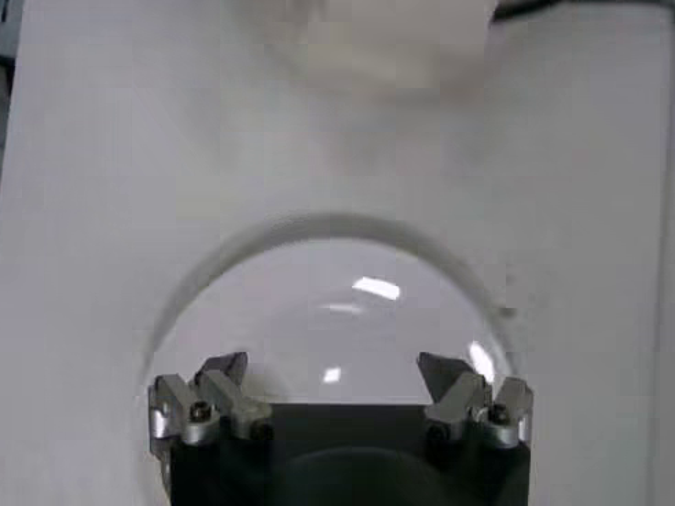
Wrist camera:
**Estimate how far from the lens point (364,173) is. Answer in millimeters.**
approx. 386 millimeters

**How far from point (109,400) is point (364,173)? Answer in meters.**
approx. 0.281 meters

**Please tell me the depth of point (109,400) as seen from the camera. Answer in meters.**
approx. 0.352 meters

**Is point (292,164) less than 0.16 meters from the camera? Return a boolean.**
false

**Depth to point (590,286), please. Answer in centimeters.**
approx. 41.3 centimeters

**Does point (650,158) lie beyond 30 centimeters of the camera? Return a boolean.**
true

